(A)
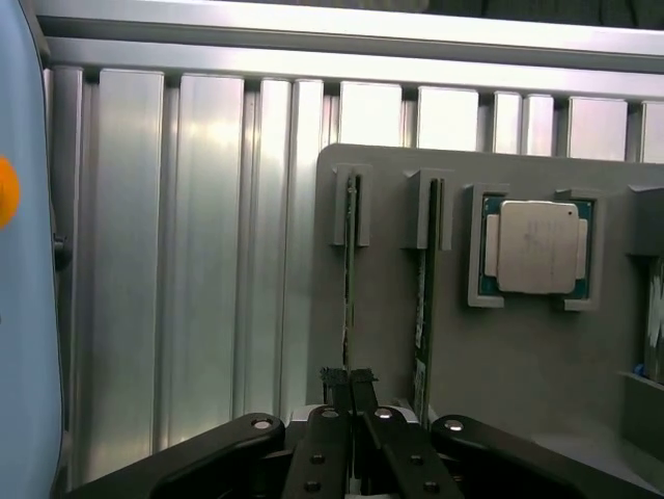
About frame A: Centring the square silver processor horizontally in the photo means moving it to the left.
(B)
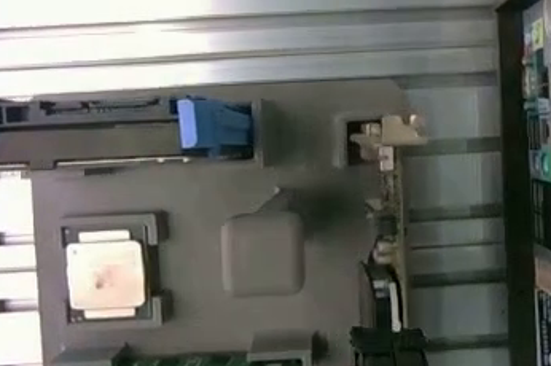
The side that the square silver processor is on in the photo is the left.
